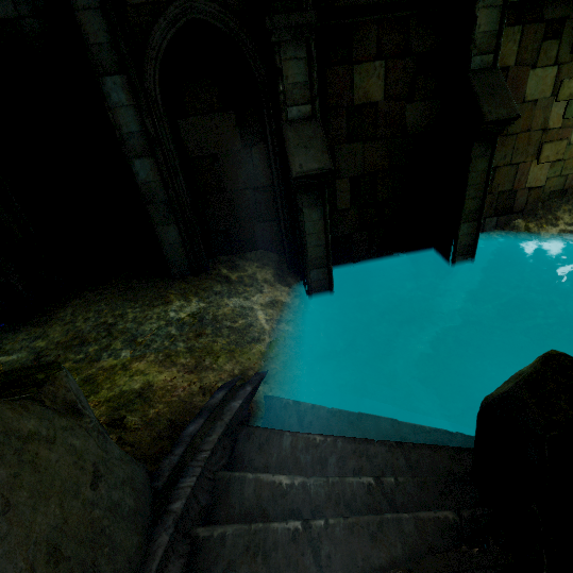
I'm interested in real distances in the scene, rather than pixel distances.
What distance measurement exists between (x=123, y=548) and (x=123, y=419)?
86.9 inches

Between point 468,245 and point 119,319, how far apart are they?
289 inches

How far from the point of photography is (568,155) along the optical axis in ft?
25.2

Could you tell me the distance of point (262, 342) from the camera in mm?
6217

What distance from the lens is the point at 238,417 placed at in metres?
4.82

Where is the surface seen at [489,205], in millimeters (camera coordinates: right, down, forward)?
(4988, -1986, 8112)

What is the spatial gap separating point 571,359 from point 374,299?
509 cm

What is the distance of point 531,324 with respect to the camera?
6518 mm

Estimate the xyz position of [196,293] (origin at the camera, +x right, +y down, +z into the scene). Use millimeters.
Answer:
(-1823, 144, 6957)

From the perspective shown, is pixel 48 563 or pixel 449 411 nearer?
pixel 48 563

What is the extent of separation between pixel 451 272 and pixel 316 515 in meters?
6.13

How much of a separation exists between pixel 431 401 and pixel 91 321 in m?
6.10

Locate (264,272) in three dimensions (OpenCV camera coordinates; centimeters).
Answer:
(-50, -32, 765)

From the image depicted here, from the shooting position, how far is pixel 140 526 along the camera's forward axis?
2.87 meters

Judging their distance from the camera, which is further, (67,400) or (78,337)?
(78,337)

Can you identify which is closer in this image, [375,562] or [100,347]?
[375,562]

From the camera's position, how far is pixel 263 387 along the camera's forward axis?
5.50 metres

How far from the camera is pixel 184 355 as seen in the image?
18.8 feet

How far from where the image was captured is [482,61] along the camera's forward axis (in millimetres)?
5763

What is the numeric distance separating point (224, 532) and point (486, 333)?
567 centimetres

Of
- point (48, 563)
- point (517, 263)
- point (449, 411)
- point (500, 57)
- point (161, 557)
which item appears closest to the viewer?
point (48, 563)

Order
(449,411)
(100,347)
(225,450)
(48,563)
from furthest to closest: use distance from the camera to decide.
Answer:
(100,347)
(449,411)
(225,450)
(48,563)

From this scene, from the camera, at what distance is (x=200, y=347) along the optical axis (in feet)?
19.4
